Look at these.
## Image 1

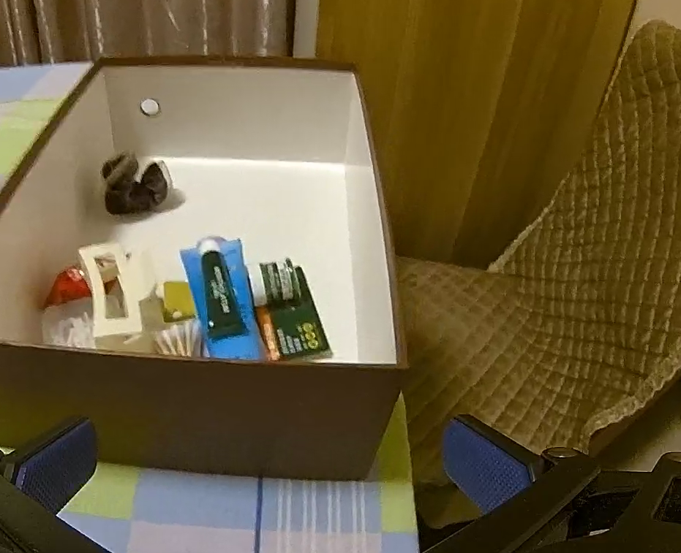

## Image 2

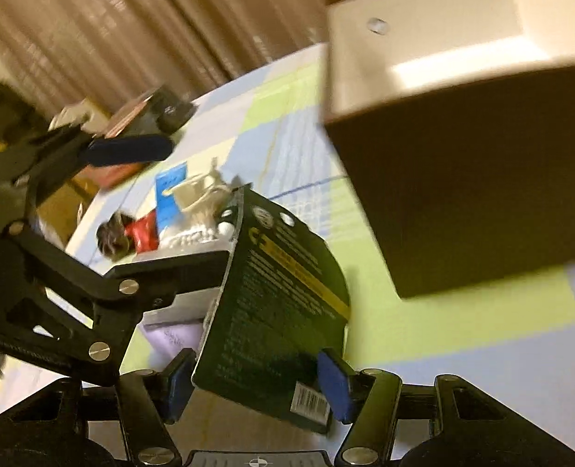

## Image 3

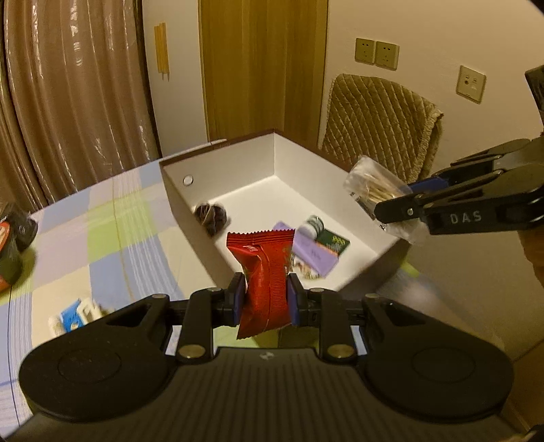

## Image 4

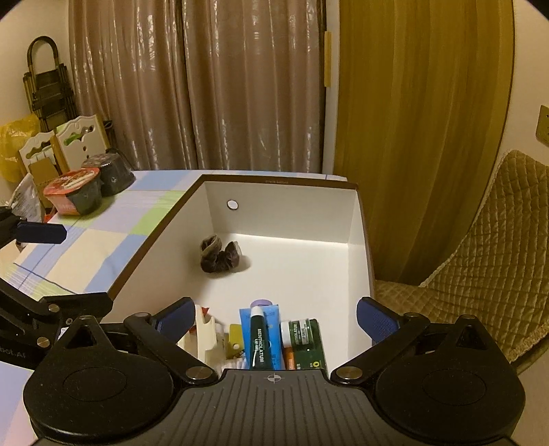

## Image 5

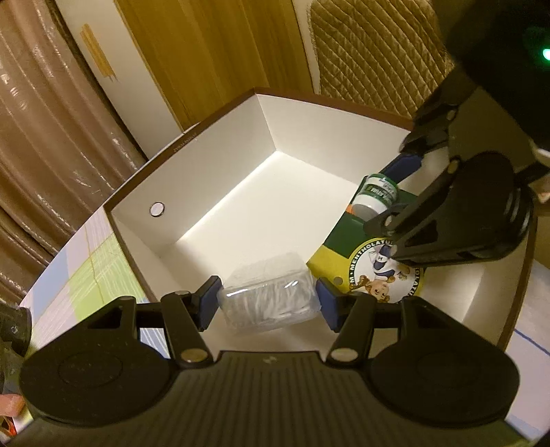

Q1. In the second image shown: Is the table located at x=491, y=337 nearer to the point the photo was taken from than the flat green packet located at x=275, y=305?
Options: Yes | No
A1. No

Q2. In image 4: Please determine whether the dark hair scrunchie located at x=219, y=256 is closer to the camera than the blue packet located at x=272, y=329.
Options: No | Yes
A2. No

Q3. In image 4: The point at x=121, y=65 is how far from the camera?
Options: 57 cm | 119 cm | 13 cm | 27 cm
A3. 119 cm

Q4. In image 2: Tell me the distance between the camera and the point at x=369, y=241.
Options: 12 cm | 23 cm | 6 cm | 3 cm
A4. 23 cm

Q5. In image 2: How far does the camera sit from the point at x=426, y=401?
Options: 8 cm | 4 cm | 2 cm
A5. 8 cm

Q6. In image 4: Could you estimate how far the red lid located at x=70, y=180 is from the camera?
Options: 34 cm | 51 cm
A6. 51 cm

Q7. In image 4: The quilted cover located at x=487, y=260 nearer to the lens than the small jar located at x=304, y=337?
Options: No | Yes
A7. No

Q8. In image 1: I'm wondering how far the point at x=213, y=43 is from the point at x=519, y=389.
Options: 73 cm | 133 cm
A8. 133 cm

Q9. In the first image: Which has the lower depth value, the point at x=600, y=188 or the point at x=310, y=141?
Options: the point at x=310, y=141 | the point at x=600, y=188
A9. the point at x=310, y=141

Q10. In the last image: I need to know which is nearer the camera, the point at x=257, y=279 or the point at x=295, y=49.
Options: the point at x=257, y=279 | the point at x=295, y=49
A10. the point at x=257, y=279

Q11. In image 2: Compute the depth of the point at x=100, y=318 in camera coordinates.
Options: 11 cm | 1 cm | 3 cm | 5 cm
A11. 11 cm

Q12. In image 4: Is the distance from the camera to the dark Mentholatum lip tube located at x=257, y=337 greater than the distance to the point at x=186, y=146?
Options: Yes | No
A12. No

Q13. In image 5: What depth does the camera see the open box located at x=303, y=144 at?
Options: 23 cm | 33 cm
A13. 33 cm

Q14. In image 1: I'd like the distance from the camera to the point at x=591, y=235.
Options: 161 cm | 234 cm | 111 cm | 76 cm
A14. 76 cm

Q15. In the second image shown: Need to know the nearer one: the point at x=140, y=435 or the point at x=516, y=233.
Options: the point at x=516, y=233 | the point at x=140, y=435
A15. the point at x=140, y=435

